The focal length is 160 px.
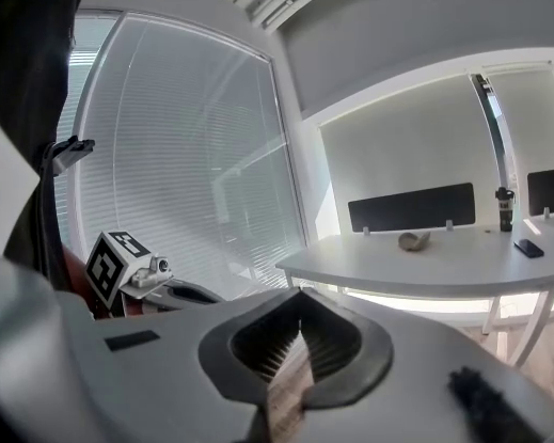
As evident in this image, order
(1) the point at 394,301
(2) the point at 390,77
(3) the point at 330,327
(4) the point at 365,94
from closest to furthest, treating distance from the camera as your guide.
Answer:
(3) the point at 330,327 → (2) the point at 390,77 → (4) the point at 365,94 → (1) the point at 394,301

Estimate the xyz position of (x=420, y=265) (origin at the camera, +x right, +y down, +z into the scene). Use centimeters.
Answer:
(52.7, 17.9, 45.7)

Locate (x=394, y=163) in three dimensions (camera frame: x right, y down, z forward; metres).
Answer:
(0.814, -0.399, 0.897)

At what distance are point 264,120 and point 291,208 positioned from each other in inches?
24.90

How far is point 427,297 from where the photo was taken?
35.8 cm

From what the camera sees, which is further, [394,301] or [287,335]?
[394,301]

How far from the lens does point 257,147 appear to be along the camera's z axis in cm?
92.9

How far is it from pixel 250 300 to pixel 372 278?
57.1cm

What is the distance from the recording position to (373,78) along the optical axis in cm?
72.0

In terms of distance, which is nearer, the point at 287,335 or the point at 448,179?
the point at 287,335

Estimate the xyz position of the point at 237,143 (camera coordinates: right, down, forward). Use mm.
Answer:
(-231, -431, 843)

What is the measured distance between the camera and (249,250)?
2.807ft

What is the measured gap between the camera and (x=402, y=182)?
34.71 inches

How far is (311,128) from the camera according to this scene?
123.0 centimetres

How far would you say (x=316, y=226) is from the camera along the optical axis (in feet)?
3.926

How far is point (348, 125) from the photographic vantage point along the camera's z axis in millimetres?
1066

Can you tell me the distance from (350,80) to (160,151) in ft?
4.292

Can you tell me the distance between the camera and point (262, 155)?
0.945 meters

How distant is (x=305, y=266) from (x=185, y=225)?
586 millimetres

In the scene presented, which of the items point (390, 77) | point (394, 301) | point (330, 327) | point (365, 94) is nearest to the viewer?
point (330, 327)

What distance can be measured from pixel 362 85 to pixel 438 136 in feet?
2.058

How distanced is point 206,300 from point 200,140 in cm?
76.6

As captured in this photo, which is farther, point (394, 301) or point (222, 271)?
point (394, 301)
